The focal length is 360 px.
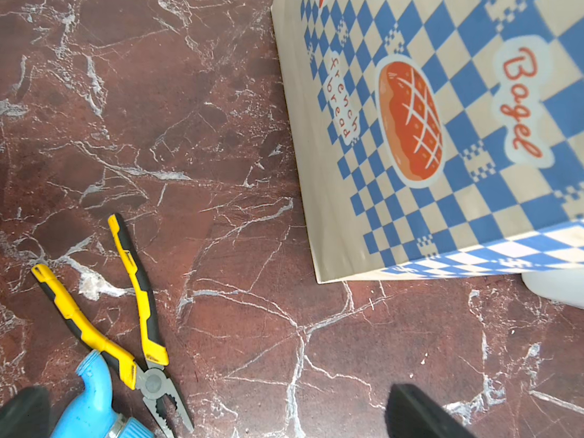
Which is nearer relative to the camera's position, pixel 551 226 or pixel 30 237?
pixel 551 226

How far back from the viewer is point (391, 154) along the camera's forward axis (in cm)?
19.4

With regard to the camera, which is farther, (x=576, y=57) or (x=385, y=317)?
(x=385, y=317)

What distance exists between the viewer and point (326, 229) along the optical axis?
11.60 inches

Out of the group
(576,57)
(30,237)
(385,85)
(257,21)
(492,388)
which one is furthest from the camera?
(257,21)

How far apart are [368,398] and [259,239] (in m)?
0.151

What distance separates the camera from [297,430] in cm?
30.2

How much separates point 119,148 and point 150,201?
5.8cm

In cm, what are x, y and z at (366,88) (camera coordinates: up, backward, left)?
(6.6, -20.0, -3.8)

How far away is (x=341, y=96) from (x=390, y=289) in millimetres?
184

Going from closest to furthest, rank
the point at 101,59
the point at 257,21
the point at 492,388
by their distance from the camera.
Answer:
the point at 101,59 → the point at 492,388 → the point at 257,21

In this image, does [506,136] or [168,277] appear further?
[168,277]

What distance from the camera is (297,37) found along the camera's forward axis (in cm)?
28.4

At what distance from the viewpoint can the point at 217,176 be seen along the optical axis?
0.328 m

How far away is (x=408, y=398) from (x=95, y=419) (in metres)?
0.238

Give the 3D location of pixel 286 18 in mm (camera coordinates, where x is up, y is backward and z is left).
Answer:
(165, -310, 7)

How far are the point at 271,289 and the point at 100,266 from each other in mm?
150

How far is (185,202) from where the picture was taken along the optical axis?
31.5 cm

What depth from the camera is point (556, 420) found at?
36.0 centimetres

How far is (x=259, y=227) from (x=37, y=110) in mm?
238

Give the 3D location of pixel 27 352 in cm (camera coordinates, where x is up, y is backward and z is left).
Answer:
(-10.2, -25.5, 21.3)

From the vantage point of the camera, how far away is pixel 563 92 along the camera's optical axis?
0.371 feet

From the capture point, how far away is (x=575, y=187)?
4.74 inches
